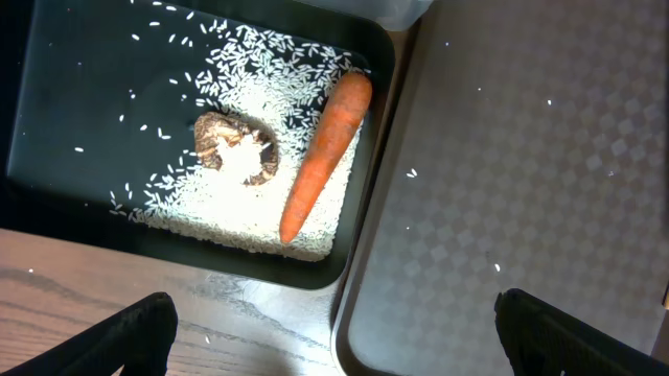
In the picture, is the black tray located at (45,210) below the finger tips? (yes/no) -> no
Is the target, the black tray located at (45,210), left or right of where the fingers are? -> left
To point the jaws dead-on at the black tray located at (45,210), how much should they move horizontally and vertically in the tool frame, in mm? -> left: 218, then down: 53
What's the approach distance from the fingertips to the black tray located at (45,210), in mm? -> 147
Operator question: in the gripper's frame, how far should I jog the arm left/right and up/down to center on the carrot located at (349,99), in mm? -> right: 9, then up: 25
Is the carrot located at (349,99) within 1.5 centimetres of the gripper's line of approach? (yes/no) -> no
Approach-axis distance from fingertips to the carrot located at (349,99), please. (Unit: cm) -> 16.4
